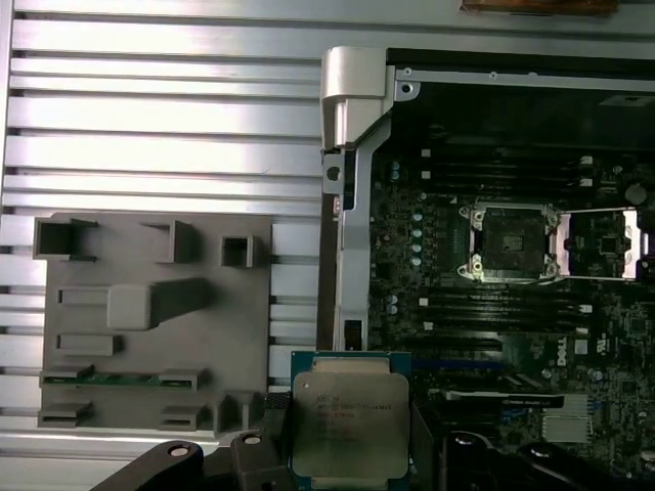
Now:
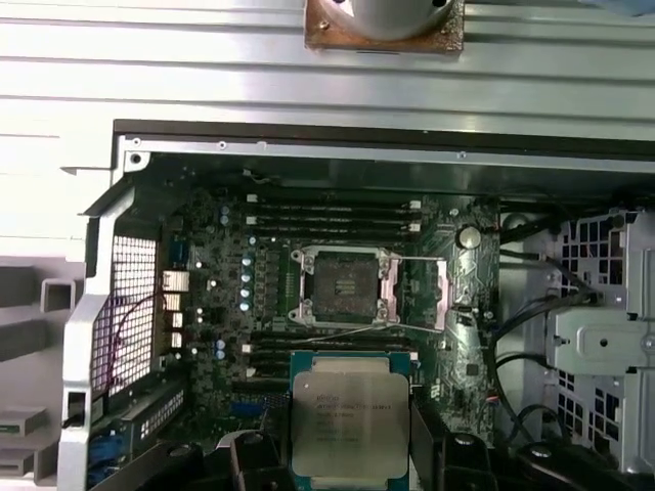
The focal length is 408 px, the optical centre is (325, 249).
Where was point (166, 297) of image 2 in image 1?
hidden
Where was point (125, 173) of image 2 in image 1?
[395, 103]
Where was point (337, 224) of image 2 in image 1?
[504, 181]
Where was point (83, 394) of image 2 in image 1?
[359, 322]
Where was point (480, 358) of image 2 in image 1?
[644, 313]
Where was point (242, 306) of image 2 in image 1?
[413, 261]
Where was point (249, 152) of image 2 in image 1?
[517, 83]
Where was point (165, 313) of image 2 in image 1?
hidden
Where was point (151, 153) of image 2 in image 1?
[421, 83]
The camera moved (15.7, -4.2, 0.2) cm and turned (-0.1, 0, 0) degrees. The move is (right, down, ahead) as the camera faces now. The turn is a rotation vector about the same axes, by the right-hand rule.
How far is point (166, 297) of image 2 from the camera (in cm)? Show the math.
In image 1: hidden, so can't triangulate
Estimated depth ≈ 35.0 cm
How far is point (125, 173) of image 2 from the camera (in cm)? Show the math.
In image 1: (395, 103)
Lens distortion: small
With the camera's turn undone = (395, 103) rotated by (0.1, 0, 0) degrees = (395, 102)
Disparity in x = 395 - 125 = 270 px
Pixels from centre = 395 - 325 = 70 px
Depth = (focal length × move right - pixels from centre × move ahead) / disparity = (408 × 15.7 - 70 × 0.2) / 270 = (6405.6 - 14) / 270 = 6391.6 / 270 = 23.7 cm
